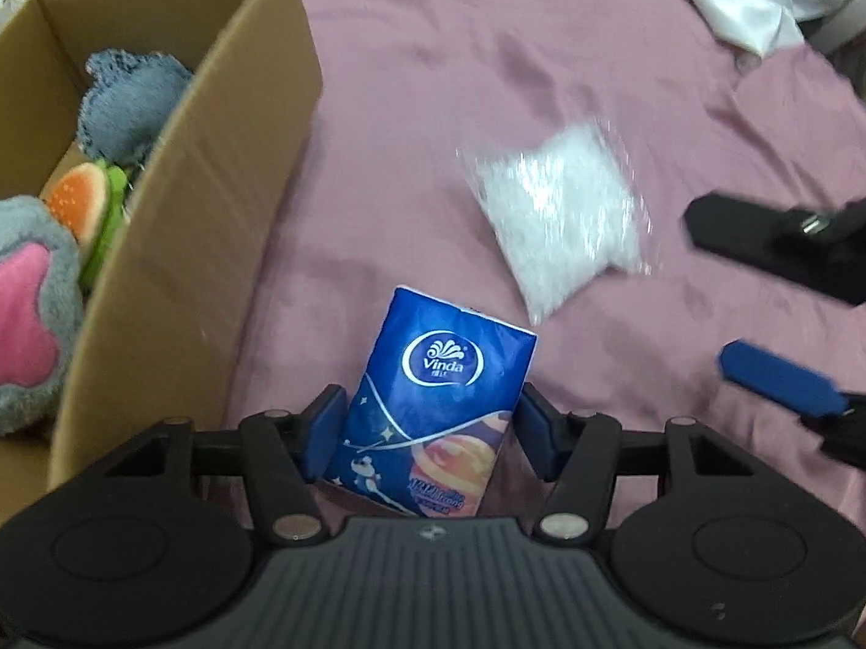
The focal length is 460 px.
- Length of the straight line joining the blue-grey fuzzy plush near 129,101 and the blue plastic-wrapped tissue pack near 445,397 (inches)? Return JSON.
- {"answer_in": 7.2}
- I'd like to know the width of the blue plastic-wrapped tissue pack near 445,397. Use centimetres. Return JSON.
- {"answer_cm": 4.5}
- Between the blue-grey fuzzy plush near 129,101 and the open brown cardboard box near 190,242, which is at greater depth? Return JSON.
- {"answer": "blue-grey fuzzy plush"}
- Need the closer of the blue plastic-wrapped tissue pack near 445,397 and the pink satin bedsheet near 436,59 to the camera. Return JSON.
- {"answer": "blue plastic-wrapped tissue pack"}
